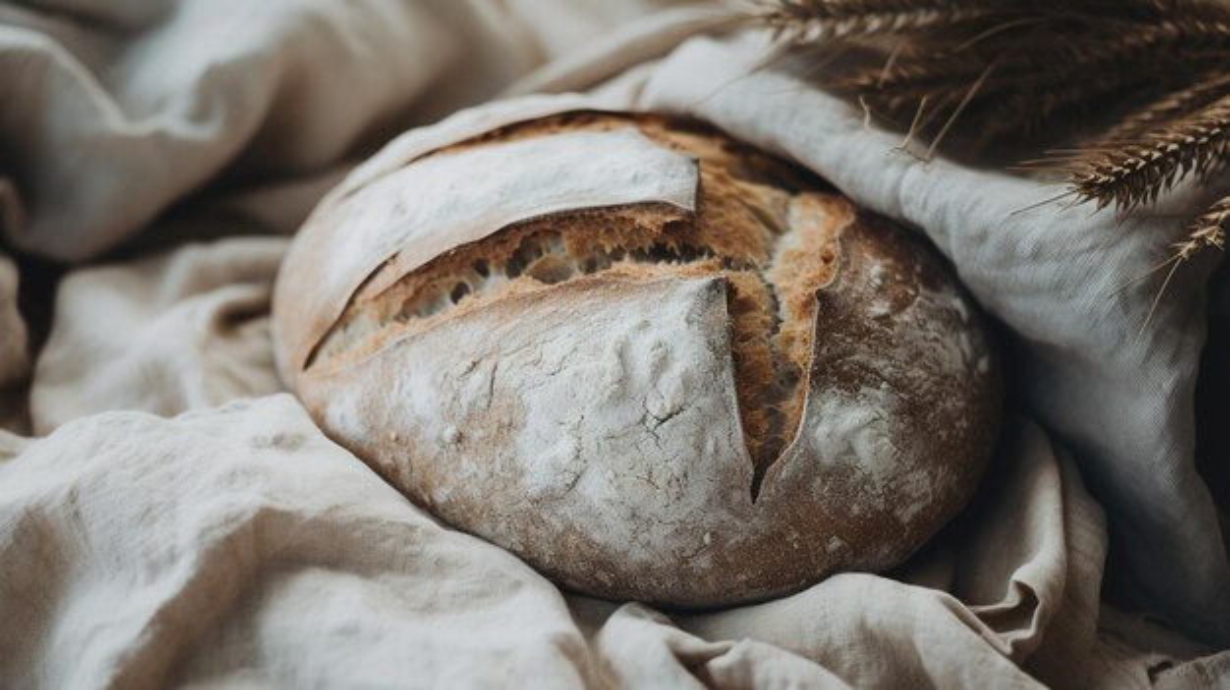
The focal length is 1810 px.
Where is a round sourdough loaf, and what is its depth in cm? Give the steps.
Location: (639, 354)
Edge pixels: (285, 266), (993, 443)
Size in the image = sqrt((993 - 285)**2 + (443 - 266)**2) = 730 px
Real size ~ 23.0 cm
Depth = focal length * real size / size in the image = 1810 * 23.0 / 730 = 57.0 cm
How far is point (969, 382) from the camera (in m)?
0.587
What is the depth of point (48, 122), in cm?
70.5
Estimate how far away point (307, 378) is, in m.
0.621
